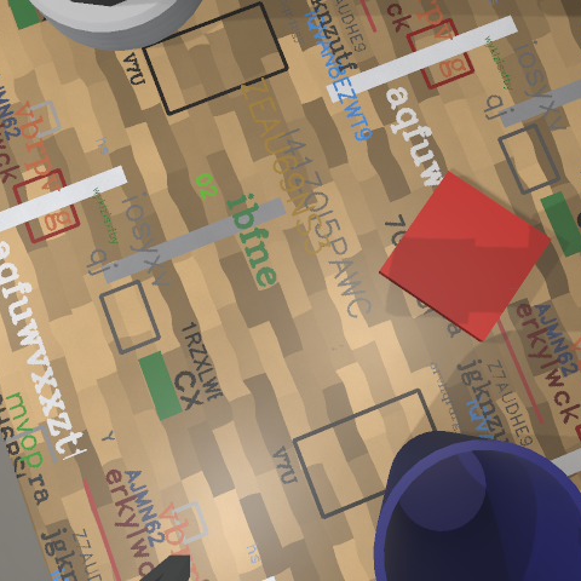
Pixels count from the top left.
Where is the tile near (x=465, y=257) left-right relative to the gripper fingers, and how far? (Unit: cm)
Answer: Right: 4.5 cm
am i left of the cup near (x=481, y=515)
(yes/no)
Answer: Yes
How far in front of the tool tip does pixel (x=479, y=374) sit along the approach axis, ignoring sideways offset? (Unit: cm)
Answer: ~15.9 cm
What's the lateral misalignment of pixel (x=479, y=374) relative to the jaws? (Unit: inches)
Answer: Right: 2.0 in
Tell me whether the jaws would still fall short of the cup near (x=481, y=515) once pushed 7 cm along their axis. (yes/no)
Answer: Yes
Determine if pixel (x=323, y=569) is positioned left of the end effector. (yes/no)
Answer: Yes
